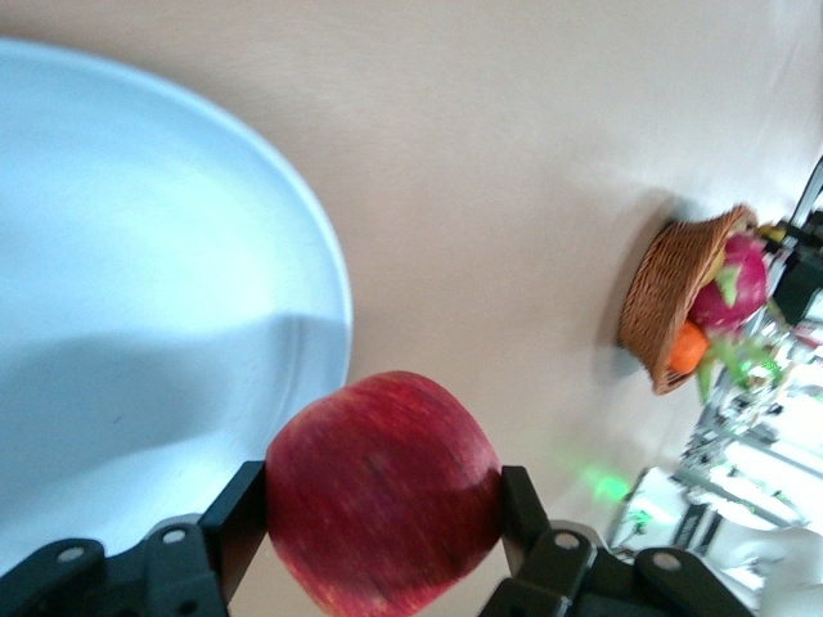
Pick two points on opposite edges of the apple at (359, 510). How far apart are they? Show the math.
Physical size ≈ 6.5 cm
Opposite edges: (287, 566), (476, 421)
Apparent size = √((476 - 287)² + (566 - 421)²) = 238 px
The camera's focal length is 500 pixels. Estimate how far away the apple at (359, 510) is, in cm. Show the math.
Depth = focal length × physical size / apparent size = 500 × 6.5 / 238 = 13.7 cm
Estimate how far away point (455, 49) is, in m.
0.232
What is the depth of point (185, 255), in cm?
16.9
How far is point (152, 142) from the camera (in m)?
0.142
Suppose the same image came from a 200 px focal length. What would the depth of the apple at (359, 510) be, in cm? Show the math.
Depth = focal length × physical size / apparent size = 200 × 6.5 / 238 = 5.5 cm
